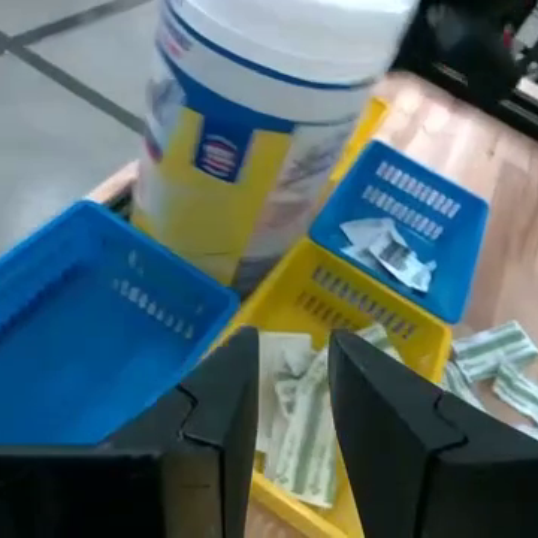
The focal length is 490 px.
| the empty blue bin located at (38, 351) along-axis offset from the gripper tips | 5.7 inches |
